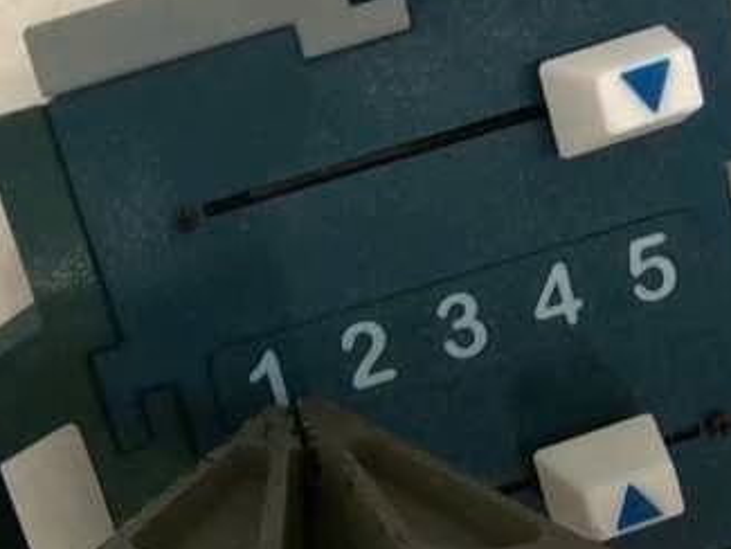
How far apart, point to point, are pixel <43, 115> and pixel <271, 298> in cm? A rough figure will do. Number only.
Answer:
4
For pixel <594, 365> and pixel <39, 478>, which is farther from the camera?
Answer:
pixel <39, 478>
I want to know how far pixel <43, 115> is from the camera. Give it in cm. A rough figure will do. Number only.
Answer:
14
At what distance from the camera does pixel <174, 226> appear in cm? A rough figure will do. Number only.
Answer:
14
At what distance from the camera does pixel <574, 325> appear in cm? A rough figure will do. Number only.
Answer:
15
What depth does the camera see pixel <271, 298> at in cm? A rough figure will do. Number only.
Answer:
14
